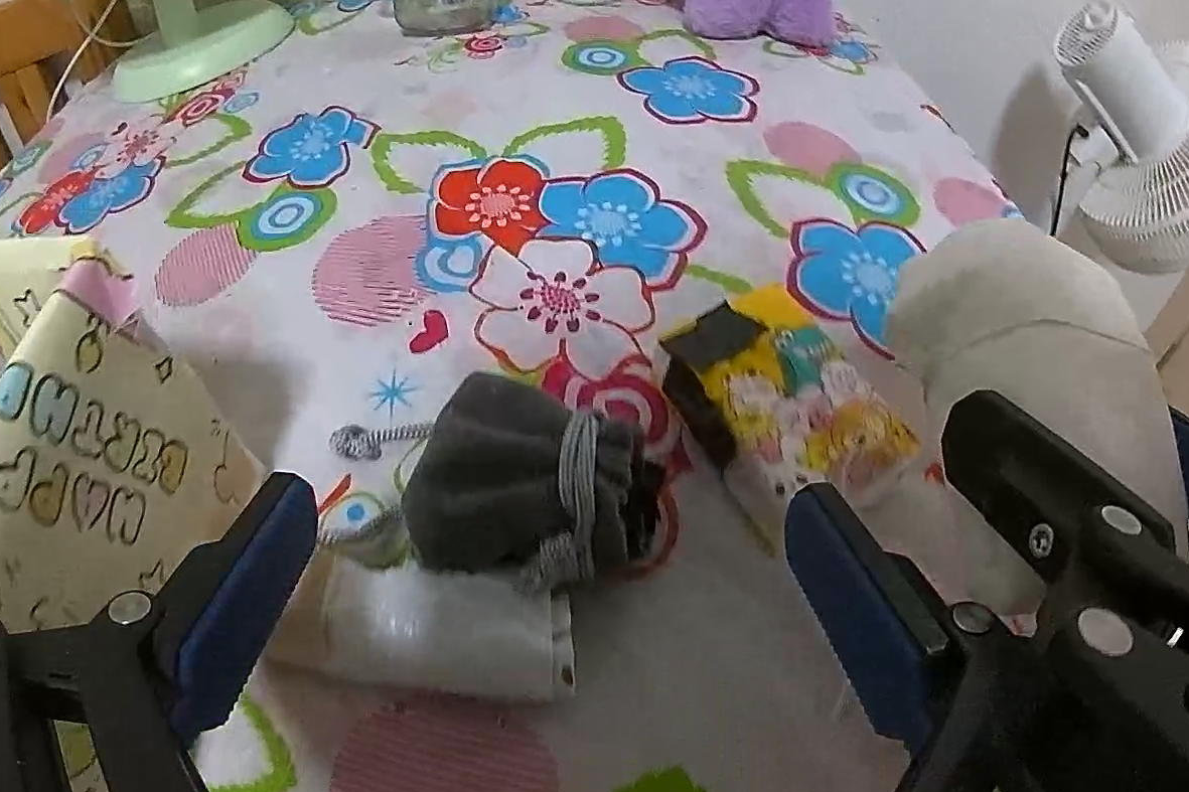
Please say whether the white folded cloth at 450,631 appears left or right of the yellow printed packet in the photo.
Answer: left
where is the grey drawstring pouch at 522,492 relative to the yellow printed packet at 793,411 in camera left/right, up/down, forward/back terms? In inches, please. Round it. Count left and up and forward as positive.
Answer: (3, -1, -1)
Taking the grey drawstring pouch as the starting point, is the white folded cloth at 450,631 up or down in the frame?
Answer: down
